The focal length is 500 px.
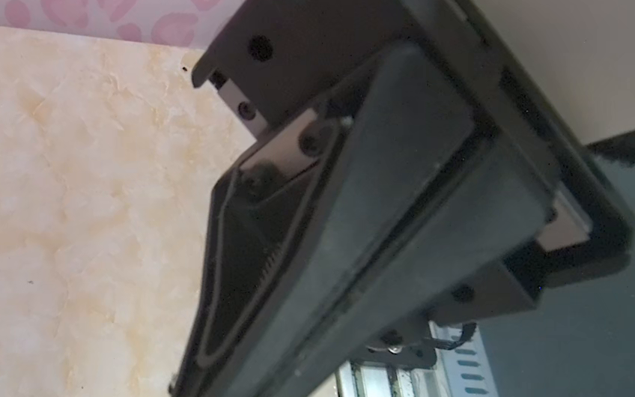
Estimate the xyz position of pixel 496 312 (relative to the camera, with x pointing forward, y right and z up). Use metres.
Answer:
(0.154, 0.044, -0.029)

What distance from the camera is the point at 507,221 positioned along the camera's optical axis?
0.384 feet

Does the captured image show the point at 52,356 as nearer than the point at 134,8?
Yes

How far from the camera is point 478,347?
1.613 feet

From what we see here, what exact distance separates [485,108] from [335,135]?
2.9 cm

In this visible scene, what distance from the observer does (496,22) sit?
5.19 inches

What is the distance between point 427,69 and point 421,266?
35mm

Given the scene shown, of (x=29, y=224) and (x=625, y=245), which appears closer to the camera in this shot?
(x=625, y=245)

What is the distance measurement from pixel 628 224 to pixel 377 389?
1.050 ft

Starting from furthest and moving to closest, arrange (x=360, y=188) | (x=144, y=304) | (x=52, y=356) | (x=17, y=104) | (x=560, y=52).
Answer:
(x=17, y=104), (x=144, y=304), (x=52, y=356), (x=560, y=52), (x=360, y=188)

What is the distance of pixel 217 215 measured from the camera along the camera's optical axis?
13.7 cm

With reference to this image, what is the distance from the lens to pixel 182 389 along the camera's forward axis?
3.71 inches

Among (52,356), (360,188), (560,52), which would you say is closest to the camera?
(360,188)

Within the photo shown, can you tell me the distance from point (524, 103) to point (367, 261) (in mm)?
57

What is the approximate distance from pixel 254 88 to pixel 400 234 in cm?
5.7

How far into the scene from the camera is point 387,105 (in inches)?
4.18

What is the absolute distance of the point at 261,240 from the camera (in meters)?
0.137

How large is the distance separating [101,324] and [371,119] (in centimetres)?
34.1

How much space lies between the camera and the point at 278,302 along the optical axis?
0.299 ft

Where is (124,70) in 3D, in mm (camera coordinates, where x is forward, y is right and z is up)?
(551, -214, 137)

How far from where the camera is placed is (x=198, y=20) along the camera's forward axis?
0.668m

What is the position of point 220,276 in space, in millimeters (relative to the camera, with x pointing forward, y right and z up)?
(117, -22, -17)

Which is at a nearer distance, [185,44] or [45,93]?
[45,93]
